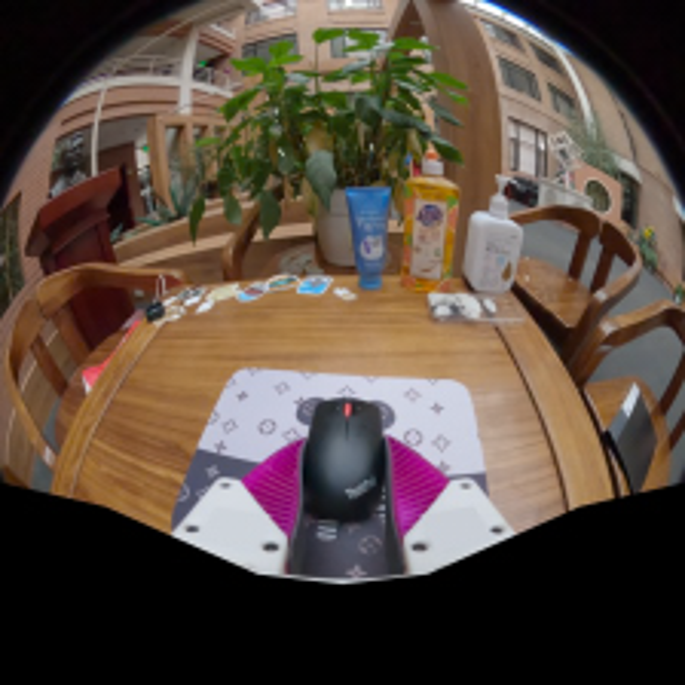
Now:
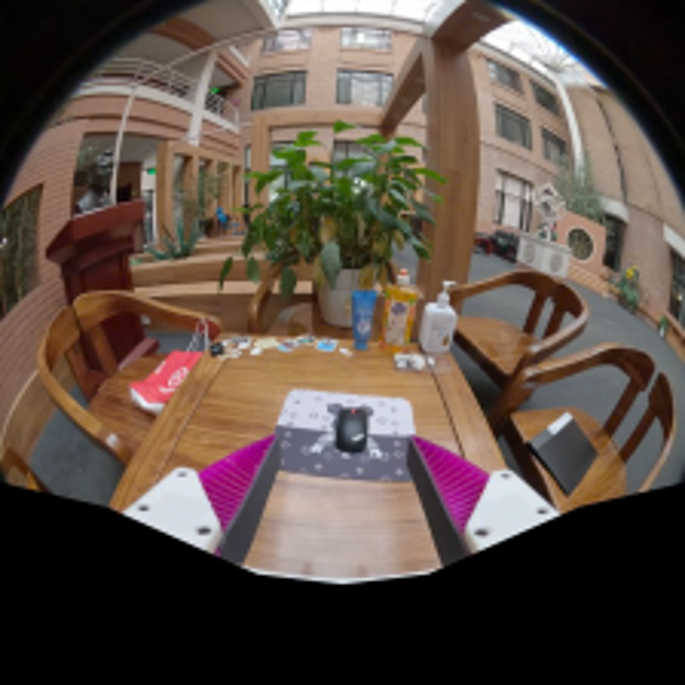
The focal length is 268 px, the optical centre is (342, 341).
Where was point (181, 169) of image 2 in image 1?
[176, 139]
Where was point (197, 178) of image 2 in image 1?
[193, 145]
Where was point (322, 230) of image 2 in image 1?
[309, 140]
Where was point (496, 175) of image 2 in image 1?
[508, 123]
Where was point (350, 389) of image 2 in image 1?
[348, 365]
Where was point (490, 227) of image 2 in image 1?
[507, 173]
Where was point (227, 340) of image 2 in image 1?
[175, 297]
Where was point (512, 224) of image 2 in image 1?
[528, 172]
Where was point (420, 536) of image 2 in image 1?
out of view
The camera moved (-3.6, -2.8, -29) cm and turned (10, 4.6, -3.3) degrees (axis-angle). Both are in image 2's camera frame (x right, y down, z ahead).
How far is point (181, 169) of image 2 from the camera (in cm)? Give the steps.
In image 1: (176, 139)
Lens distortion: too large to triangulate
Estimated depth ≈ 425.1 cm
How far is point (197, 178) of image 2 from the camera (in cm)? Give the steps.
In image 1: (193, 145)
Lens distortion: too large to triangulate
Estimated depth ≈ 455.7 cm
